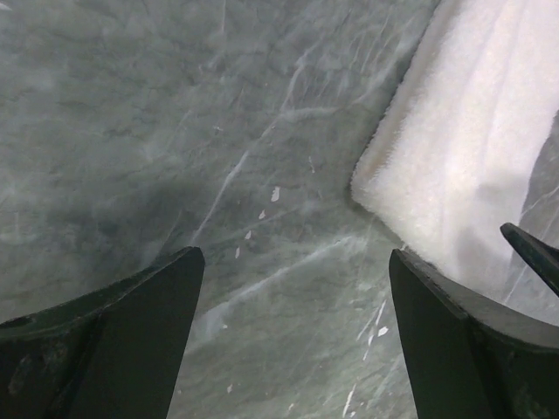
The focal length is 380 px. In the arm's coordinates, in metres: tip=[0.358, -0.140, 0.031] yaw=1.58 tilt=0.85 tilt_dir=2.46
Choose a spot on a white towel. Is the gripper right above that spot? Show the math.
White towel: pixel (507, 51)
Going straight down, the gripper lands at: (261, 237)
Offset right in the picture ≈ 0.140 m
Offset up in the picture ≈ 0.088 m
Picture right, in the arm's axes = (cos(yaw), sin(yaw)) = (cos(1.58), sin(1.58)) = (-0.009, 1.000)
Picture up, in the arm's axes = (-sin(yaw), cos(yaw)) = (-1.000, -0.009)
Move = offset right · picture right + offset up · picture up = 0.140 · (-0.009, 1.000) + 0.088 · (-1.000, -0.009) = (-0.089, 0.139) m
Goal = tip + move = (0.358, -0.140) + (-0.089, 0.139) = (0.269, -0.001) m
Distance to move = √((-0.089)² + 0.139²) = 0.165 m
Lined up (within 0.02 m)? 0.165 ≥ 0.02, so no
